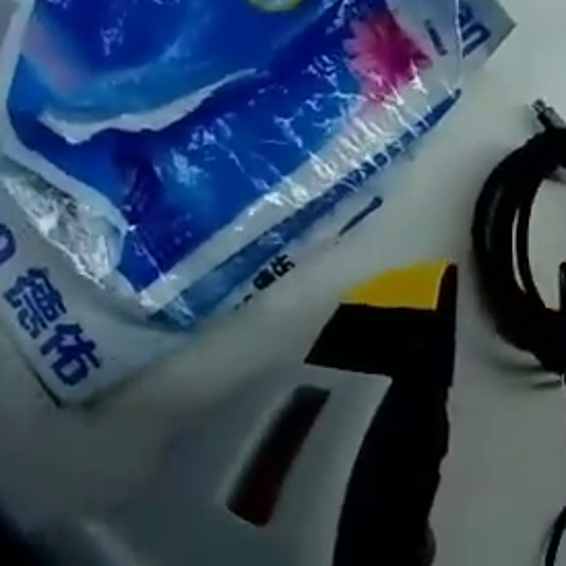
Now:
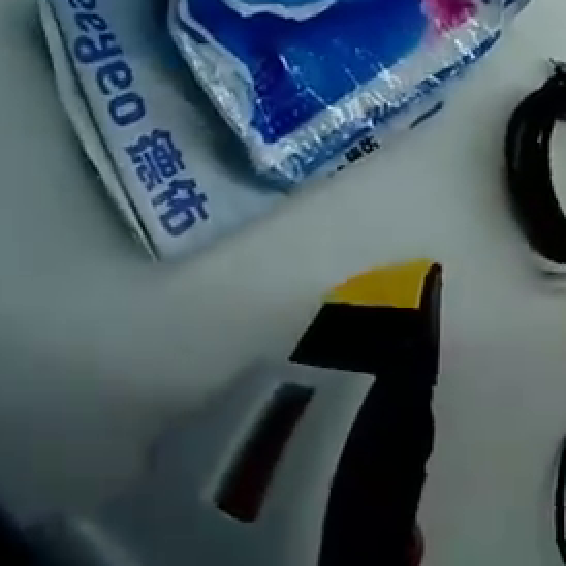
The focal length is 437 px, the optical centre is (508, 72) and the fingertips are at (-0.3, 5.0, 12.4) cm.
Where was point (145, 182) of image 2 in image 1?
[28, 329]
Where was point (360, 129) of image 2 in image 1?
[268, 249]
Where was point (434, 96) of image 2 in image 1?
[370, 189]
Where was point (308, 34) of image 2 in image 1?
[186, 135]
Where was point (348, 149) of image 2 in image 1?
[254, 276]
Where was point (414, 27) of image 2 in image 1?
[340, 100]
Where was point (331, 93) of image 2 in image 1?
[225, 210]
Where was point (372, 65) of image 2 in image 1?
[280, 161]
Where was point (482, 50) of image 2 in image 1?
[435, 117]
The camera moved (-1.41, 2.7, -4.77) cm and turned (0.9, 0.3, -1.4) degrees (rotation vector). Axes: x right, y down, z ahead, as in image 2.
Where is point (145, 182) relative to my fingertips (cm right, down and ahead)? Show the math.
Same point in image 1: (28, 329)
Lens distortion: too large to triangulate
Depth ≈ 8.1 cm
Right of the camera ≈ -9.5 cm
Down from the camera ≈ 2.9 cm
Offset = (right, down, depth) - fingertips = (-9.5, 2.9, 8.1) - (-0.3, 5.0, 12.4) = (-9.2, -2.1, -4.3) cm
If I closed now, would that point be between the fingertips? no
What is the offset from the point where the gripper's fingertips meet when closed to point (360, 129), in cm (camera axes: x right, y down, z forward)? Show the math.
Same point in image 1: (268, 249)
Lens distortion: too large to triangulate
Depth ≈ 14.2 cm
Right of the camera ≈ -5.1 cm
Down from the camera ≈ 1.9 cm
Offset = (right, down, depth) - fingertips = (-5.1, 1.9, 14.2) - (-0.3, 5.0, 12.4) = (-4.8, -3.1, 1.8) cm
If I closed now, would that point be between the fingertips? no
